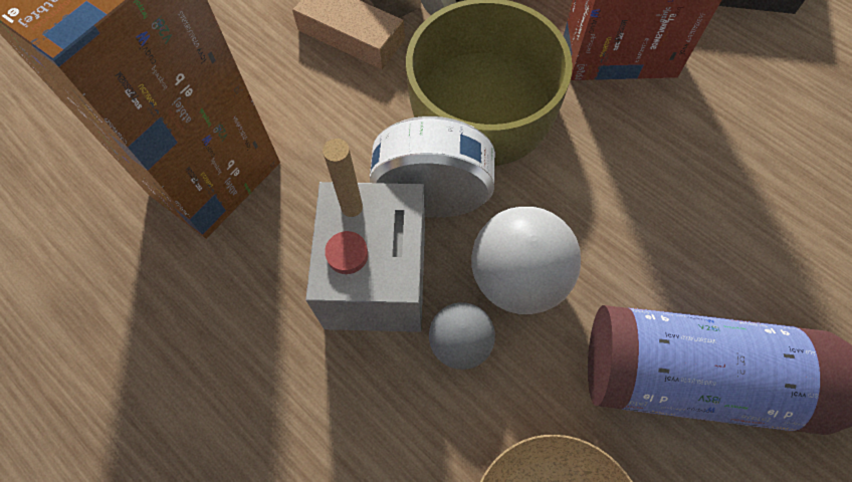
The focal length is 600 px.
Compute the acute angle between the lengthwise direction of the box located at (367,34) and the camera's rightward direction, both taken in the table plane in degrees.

30

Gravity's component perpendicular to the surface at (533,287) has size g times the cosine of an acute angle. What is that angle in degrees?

50

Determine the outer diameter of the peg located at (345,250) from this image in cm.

2.5

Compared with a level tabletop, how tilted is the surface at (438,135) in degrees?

5

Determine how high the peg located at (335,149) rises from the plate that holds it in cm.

6.7

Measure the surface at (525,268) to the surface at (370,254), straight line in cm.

9.5

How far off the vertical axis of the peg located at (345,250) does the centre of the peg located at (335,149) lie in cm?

3.3

